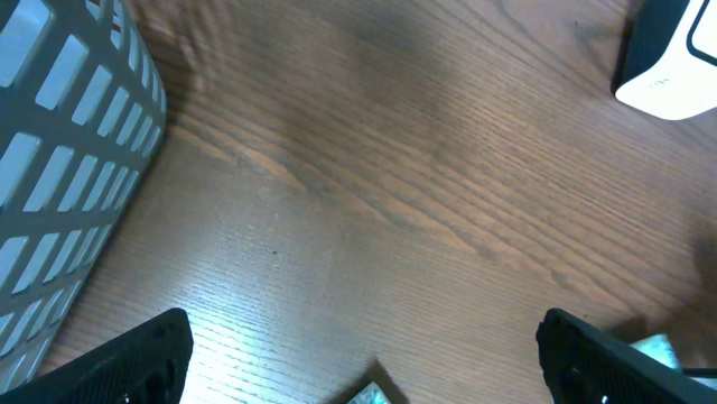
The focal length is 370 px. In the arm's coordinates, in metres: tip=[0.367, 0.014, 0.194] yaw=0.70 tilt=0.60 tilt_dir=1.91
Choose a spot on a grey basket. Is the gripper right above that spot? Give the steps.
Grey basket: at (83, 100)
Spot straight below the gripper: (299, 267)
Offset right in the image ≈ -0.092 m
Offset up in the image ≈ 0.074 m
Image right, in the arm's axes = (cos(yaw), sin(yaw)) = (cos(0.70), sin(0.70)) = (0.765, 0.644)
Image up, in the arm's axes = (-sin(yaw), cos(yaw)) = (-0.644, 0.765)
Move = offset right * image right + offset up * image up = -0.092 * (0.765, 0.644) + 0.074 * (-0.644, 0.765) = (-0.118, -0.003) m
Target = tip + move = (0.367, 0.014) + (-0.118, -0.003) = (0.249, 0.011) m
Length of the move = sqrt((-0.118)^2 + (-0.003)^2) = 0.118 m
Lined up (within 0.02 m)? 0.118 >= 0.02, so no
